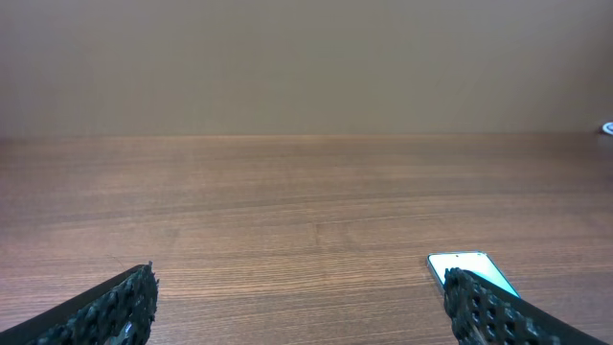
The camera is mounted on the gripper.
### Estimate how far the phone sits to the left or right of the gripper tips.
Right: 18.0 cm

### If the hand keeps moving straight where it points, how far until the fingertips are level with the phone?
18.6 cm

